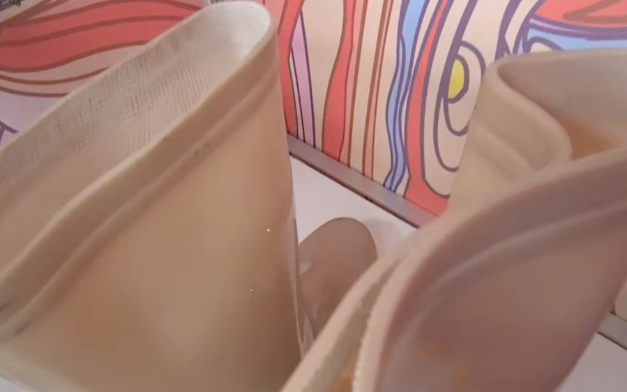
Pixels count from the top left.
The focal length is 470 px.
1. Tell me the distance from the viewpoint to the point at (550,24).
33.4 cm
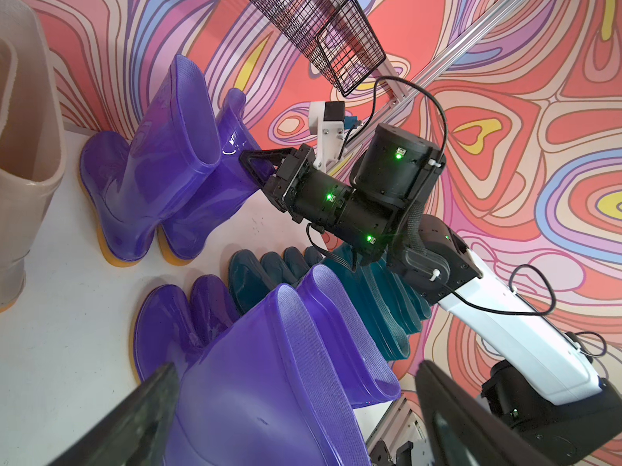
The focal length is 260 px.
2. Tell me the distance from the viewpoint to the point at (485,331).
30.8 cm
